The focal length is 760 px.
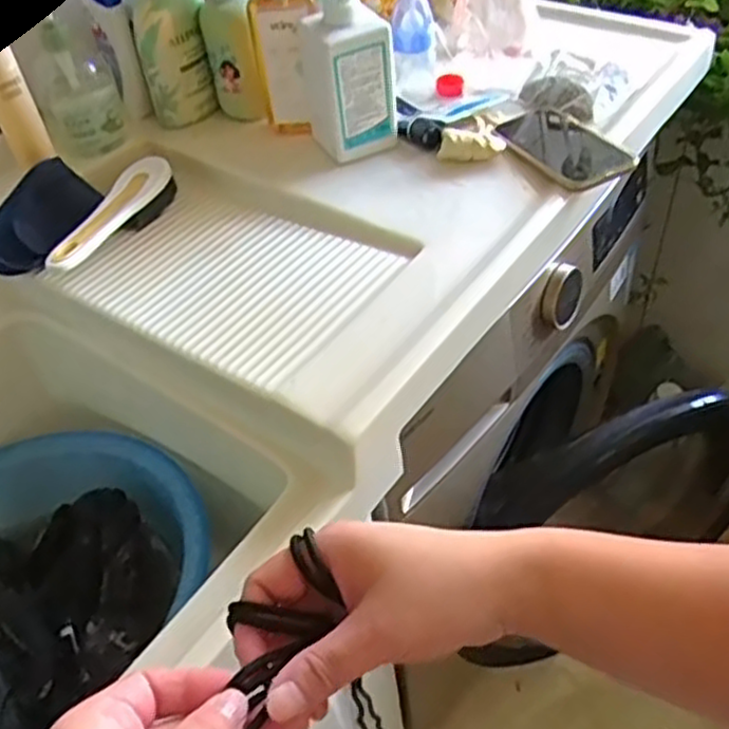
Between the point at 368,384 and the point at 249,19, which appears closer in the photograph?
the point at 368,384

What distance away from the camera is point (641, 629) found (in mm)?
309

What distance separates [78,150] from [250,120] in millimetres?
191

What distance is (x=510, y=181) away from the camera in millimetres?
749

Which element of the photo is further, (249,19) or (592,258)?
(592,258)

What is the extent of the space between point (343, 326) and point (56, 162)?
36.8 cm

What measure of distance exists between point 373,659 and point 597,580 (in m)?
0.096

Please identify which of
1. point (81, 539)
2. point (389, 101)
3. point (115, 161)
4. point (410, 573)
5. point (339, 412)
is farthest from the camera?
point (115, 161)

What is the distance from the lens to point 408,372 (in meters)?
0.602

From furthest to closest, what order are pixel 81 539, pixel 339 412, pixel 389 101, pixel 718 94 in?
pixel 718 94, pixel 389 101, pixel 81 539, pixel 339 412

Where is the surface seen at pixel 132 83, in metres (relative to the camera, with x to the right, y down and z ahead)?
(-0.260, -0.315, 0.852)

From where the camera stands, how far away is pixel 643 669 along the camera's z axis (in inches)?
12.43

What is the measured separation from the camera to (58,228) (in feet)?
2.463

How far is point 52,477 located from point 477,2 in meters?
0.704

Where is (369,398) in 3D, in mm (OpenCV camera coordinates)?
(4, 26, 583)

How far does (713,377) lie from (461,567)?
1368 millimetres

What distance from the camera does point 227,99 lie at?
863 millimetres

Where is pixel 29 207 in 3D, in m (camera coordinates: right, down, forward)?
(-0.330, -0.154, 0.748)

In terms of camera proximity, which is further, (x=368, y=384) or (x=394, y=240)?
(x=394, y=240)

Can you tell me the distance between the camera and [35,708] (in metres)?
0.579

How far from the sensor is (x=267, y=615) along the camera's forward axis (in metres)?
0.324

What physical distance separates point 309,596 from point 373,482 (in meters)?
0.247

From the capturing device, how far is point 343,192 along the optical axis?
76.3cm
